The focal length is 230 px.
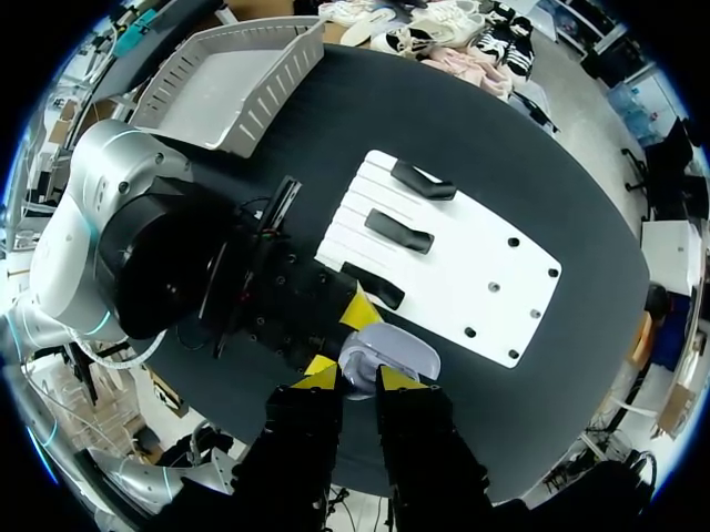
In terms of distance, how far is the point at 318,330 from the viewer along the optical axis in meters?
0.134

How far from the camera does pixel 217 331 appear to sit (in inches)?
5.11

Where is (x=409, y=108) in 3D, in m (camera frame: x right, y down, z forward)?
(0.065, -0.221, 0.240)

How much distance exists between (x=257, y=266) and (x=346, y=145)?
20.7 centimetres

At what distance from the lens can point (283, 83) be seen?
8.46 inches

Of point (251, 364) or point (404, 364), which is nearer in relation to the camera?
point (404, 364)

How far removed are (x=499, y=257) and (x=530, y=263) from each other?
0.050 metres

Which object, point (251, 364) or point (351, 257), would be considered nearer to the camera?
point (351, 257)

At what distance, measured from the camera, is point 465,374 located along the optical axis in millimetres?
268

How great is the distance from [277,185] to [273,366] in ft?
0.783

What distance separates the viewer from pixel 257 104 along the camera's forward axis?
204mm

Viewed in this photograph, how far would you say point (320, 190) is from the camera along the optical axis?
26.0 centimetres

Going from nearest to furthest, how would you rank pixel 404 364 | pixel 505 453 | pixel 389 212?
1. pixel 404 364
2. pixel 389 212
3. pixel 505 453

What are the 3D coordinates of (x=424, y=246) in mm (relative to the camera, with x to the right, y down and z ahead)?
(61, -30, 215)

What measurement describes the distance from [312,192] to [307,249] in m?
0.070

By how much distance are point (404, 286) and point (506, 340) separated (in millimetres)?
156

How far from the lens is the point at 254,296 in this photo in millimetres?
131

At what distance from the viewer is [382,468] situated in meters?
0.299

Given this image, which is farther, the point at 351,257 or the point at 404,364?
the point at 351,257

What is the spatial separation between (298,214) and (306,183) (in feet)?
0.129

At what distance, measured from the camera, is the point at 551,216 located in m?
0.235

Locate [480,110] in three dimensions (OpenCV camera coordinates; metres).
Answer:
(0.168, -0.233, 0.230)

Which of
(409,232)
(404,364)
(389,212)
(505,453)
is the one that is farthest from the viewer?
(505,453)
